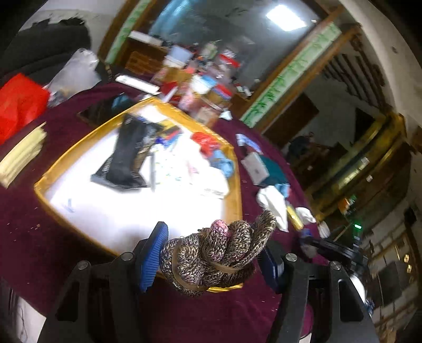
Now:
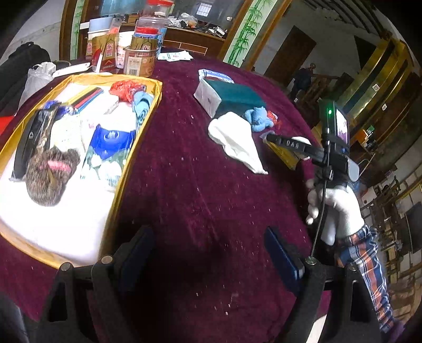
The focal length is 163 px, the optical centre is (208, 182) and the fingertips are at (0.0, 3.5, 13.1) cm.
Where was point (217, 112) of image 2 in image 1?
[262, 182]
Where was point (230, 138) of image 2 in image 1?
[272, 205]
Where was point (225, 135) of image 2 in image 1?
[270, 202]
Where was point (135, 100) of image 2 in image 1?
[217, 158]
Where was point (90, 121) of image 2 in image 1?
[192, 164]
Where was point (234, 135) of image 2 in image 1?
[275, 204]
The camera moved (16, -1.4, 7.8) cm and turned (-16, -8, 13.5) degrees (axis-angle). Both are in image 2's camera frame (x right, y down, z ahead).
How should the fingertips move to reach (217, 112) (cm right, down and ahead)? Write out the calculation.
Same point in image 1: (262, 182)
Lens distortion: small
Corrected for the turn = (262, 182) rotated by (16, 8, -13.5) degrees = (285, 117)
Disparity in x = 285 - 217 = 68 px
Pixels from centre = 285 - 208 = 77 px
Depth = (focal length * move right - pixels from centre * move ahead) / disparity = (163 * 16 - 77 * 7.8) / 68 = (2608 - 600.6) / 68 = 2007.4 / 68 = 29.5 cm
Right of the camera ≈ 1.8 cm
Down from the camera ≈ -13.6 cm
From the fingertips = (right, down, depth) - fingertips = (1.8, -13.6, 29.5) - (0.0, 3.5, 13.1) = (1.8, -17.1, 16.4) cm
If I closed now, would that point be between the fingertips? no
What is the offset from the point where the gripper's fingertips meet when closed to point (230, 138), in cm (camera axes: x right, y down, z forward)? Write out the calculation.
Same point in image 1: (272, 205)
Lens distortion: too large to triangulate
Depth by eye ≈ 24.9 cm
Right of the camera ≈ 3.5 cm
Down from the camera ≈ -6.8 cm
From the fingertips = (right, down, depth) - fingertips = (3.5, -6.8, 24.9) - (0.0, 3.5, 13.1) = (3.5, -10.3, 11.8) cm
If I closed now, would that point be between the fingertips? no
